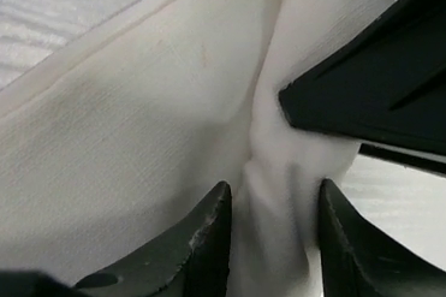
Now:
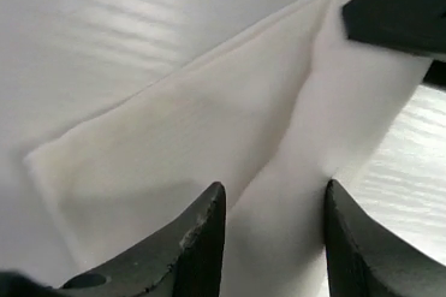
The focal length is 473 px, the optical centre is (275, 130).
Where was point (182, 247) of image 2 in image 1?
on the gripper
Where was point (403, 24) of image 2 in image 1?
moved
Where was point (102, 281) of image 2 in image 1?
on the gripper
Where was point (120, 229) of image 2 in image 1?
out of view
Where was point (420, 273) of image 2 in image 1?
on the gripper
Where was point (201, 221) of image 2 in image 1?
on the gripper
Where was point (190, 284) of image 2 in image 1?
on the gripper
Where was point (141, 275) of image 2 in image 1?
on the gripper
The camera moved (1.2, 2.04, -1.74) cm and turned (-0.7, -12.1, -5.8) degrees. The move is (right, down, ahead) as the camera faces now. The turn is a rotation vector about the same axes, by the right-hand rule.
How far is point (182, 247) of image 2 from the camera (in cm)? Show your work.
Same point in image 1: it moves with the camera, so can't triangulate
Estimated depth: about 9.3 cm
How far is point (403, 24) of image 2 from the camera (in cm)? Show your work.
Same point in image 1: it moved, so can't triangulate
Estimated depth: about 14.5 cm
